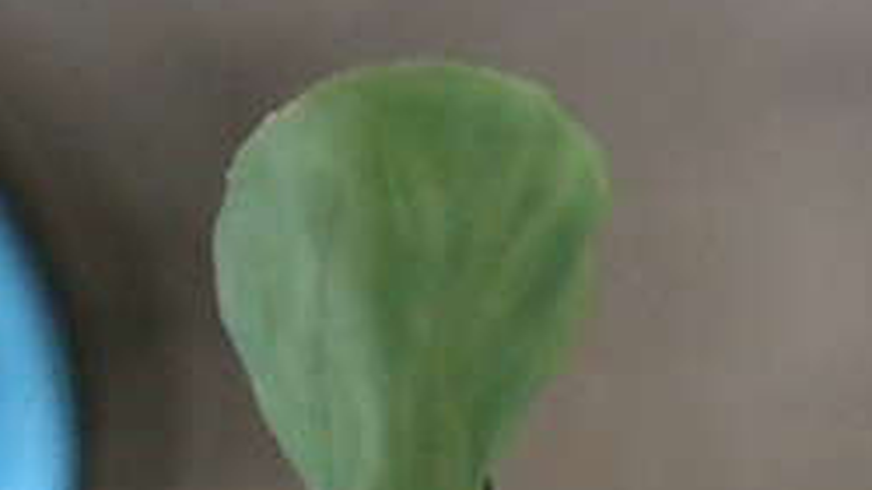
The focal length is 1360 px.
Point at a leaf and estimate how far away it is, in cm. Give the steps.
Position in the image: (411, 215)
Edges: (220, 281), (516, 424)
Apparent size = √((516 − 220)² + (424 − 281)²) = 329 px
Real size ≈ 3.6 cm
Depth = focal length × real size ÷ apparent size = 1360 × 3.6 ÷ 329 = 14.9 cm
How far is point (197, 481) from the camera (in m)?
0.29
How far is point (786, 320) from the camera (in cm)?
26.0
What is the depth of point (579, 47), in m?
0.25
